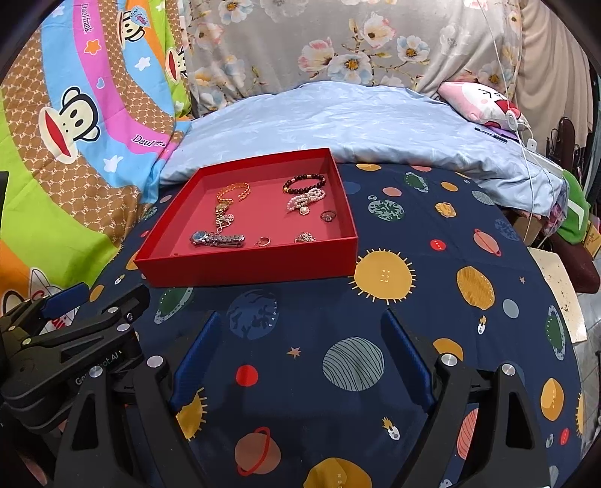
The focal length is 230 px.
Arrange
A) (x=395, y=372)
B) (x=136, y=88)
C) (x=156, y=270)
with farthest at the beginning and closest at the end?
(x=136, y=88) → (x=156, y=270) → (x=395, y=372)

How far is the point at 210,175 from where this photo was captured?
1.279 feet

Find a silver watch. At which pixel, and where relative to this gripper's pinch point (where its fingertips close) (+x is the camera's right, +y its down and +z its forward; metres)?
[218, 238], offset (-0.107, -0.054, 0.154)

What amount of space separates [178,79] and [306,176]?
880 mm

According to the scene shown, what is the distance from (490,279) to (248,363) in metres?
0.265

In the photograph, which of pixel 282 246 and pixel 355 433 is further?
pixel 282 246

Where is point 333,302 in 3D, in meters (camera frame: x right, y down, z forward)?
(0.029, 0.046, 0.210)

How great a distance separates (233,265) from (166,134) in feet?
1.913

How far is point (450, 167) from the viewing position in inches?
15.35

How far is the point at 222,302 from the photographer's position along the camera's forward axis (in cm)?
22.3

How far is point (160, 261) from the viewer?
208mm

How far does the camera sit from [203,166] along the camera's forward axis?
1.394ft

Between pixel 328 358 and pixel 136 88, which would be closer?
pixel 328 358

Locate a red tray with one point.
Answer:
(244,265)

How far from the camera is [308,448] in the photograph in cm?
12.2

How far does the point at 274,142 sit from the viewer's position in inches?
17.80

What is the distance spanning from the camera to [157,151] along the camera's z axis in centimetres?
46.6

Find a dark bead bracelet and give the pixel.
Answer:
(304, 183)

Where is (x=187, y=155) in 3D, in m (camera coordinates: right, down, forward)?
(-0.276, -0.235, 0.481)

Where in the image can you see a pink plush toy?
[477, 100]

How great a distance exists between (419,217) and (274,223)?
196 millimetres
